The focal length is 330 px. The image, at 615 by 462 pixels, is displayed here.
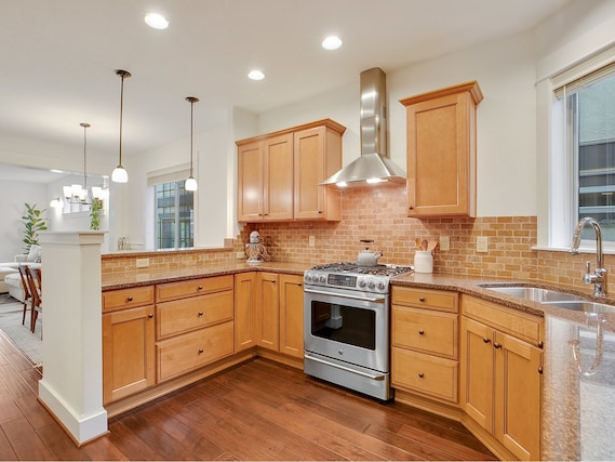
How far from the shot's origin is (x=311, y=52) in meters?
2.75

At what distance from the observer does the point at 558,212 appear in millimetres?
2403

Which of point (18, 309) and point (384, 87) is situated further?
point (18, 309)

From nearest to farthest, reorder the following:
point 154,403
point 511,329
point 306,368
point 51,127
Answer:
point 511,329, point 154,403, point 306,368, point 51,127

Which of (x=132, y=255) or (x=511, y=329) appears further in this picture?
(x=132, y=255)

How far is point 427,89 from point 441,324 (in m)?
2.02

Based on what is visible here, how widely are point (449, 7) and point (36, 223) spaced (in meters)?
10.9

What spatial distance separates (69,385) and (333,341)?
1.90m

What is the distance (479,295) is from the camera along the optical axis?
203cm

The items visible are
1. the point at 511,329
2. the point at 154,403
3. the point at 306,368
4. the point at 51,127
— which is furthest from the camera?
the point at 51,127

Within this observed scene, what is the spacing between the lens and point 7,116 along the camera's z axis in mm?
3876

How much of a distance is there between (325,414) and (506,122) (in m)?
2.58

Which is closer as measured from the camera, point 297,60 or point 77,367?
point 77,367

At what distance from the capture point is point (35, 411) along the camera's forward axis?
2248 millimetres

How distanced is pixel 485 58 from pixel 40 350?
514 cm

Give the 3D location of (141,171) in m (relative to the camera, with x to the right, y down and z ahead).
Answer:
(-3.10, -1.10, 5.90)

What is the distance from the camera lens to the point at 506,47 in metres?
2.60

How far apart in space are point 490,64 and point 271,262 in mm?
2769

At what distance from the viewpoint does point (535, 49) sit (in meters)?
2.48

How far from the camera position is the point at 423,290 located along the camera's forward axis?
7.68ft

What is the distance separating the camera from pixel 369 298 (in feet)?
8.15

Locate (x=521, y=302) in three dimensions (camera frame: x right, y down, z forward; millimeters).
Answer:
(1118, 375, 1760)

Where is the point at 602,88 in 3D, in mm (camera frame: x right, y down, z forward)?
(1902, -923, 2195)
